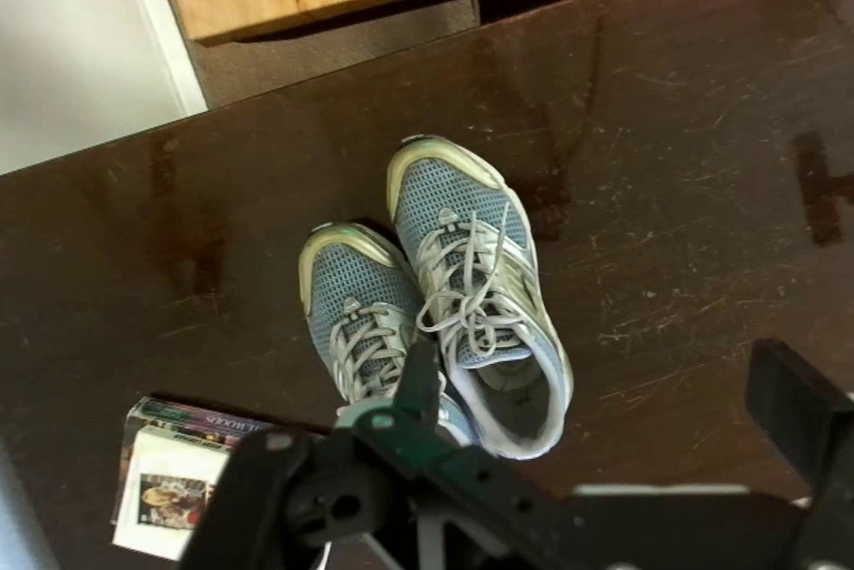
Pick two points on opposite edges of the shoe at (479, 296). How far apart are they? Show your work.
Actual span ≈ 25.1 cm
Edges: (434, 137), (526, 458)
Span in the image = sqrt((526 - 434)^2 + (458 - 137)^2) = 334 px
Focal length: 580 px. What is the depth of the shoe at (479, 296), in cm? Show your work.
Distance from the camera = focal length * actual span / span in the image = 580 * 25.1 / 334 = 43.6 cm
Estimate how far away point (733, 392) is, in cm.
52.3
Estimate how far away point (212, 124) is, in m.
0.497
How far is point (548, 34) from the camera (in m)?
0.480
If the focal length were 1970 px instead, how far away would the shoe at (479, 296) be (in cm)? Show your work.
Distance from the camera = focal length * actual span / span in the image = 1970 * 25.1 / 334 = 148.0 cm
